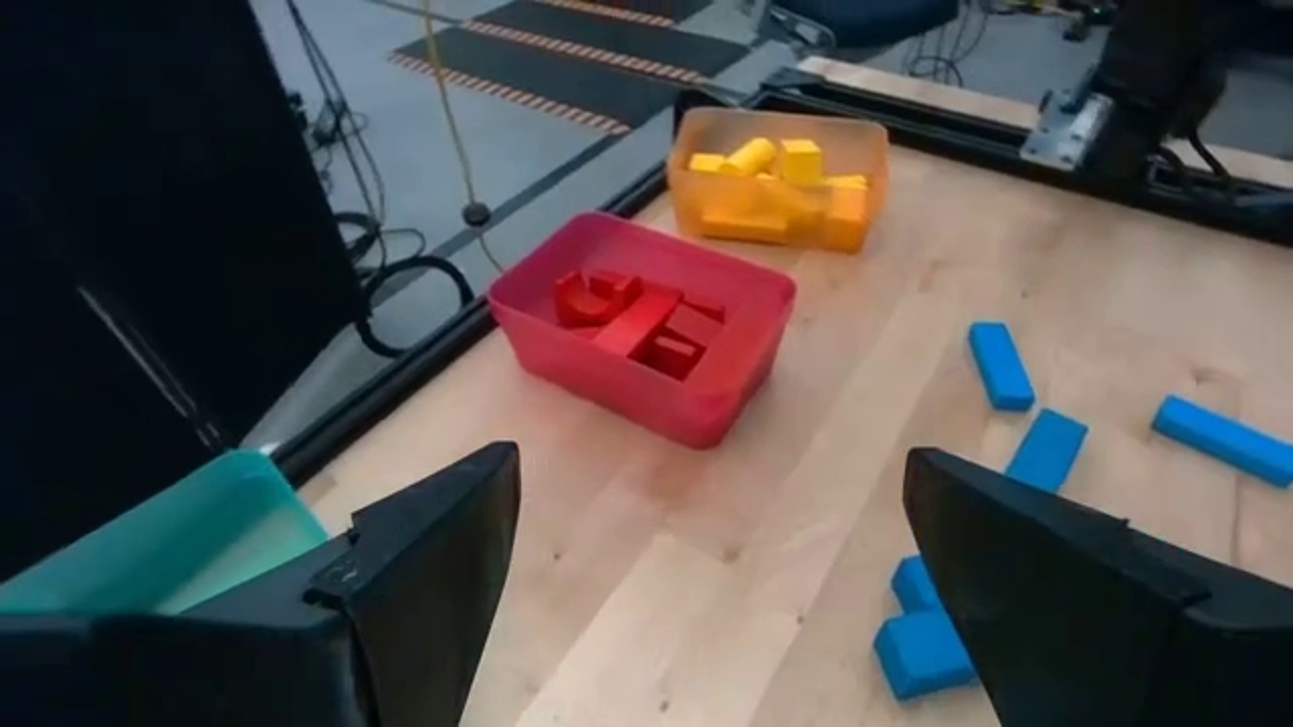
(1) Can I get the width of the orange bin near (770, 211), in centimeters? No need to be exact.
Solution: 19cm
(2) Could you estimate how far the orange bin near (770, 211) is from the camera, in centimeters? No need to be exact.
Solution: 57cm
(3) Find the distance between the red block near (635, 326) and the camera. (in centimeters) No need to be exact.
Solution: 46cm
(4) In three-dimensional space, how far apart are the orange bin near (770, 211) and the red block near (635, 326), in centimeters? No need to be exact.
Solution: 19cm
